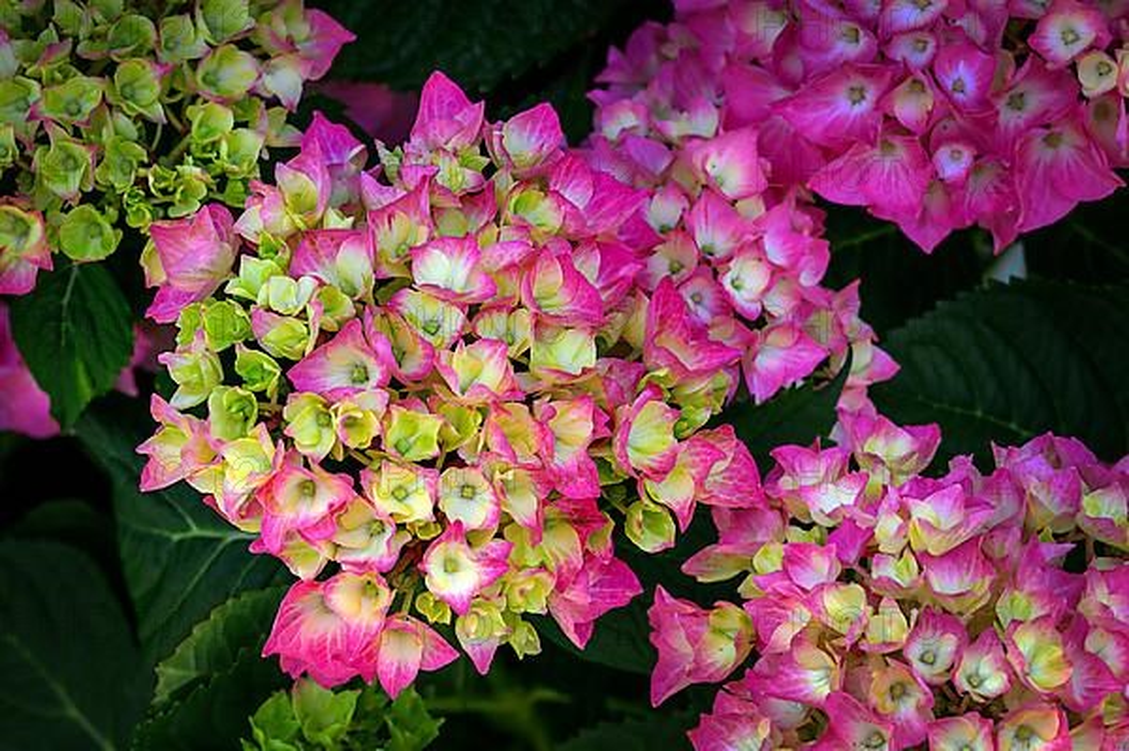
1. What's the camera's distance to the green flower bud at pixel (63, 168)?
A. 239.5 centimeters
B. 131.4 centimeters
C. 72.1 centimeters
C
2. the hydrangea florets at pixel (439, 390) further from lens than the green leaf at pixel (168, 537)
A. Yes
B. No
B
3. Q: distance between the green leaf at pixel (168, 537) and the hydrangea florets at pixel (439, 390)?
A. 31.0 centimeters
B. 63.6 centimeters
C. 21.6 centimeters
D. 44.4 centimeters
C
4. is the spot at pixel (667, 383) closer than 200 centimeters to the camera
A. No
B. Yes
B
